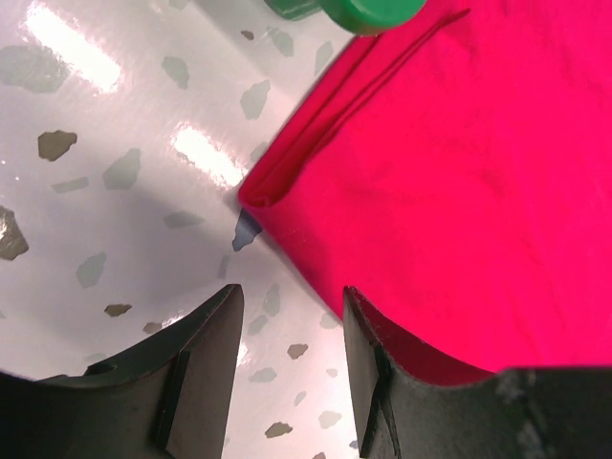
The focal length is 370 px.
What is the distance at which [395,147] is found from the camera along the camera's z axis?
0.185 m

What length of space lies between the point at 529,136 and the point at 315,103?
0.504 ft

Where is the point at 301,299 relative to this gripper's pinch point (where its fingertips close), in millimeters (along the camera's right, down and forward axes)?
(3, 8, 32)

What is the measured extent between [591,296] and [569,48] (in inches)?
8.11

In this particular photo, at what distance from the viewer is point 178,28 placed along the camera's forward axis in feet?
0.429

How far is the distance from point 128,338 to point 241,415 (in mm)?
68

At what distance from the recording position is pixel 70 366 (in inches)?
5.44

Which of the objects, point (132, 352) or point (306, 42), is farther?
point (306, 42)

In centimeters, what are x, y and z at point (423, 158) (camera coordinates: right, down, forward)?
(5.8, -3.9, 19.5)

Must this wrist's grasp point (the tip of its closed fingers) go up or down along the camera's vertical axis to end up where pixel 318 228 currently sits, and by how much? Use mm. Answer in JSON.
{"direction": "up", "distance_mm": 26}

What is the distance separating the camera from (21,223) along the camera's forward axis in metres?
0.122

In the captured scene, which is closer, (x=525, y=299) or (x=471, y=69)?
(x=471, y=69)

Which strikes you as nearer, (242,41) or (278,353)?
(242,41)

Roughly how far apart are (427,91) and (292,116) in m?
0.076

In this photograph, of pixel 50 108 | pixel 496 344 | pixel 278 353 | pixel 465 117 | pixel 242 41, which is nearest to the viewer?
pixel 50 108

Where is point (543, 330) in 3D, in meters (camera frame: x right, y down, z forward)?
(0.182, 0.077, 0.290)

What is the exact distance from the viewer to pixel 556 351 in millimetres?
307

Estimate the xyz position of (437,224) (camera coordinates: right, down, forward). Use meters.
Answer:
(0.071, -0.005, 0.211)

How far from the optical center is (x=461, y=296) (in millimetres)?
234

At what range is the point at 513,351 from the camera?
0.276 m

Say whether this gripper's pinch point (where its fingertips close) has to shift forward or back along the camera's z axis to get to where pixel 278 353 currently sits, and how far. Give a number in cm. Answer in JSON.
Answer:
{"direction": "forward", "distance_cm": 3.2}

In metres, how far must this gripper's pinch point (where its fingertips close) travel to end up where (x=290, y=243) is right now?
0.028

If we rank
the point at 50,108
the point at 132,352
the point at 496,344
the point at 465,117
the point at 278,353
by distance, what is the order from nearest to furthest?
the point at 132,352 < the point at 50,108 < the point at 278,353 < the point at 465,117 < the point at 496,344

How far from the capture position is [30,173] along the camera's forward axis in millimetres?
120

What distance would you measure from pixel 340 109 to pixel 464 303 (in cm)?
14.9

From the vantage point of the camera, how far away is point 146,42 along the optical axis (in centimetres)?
12.7

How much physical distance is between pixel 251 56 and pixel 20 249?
107 millimetres
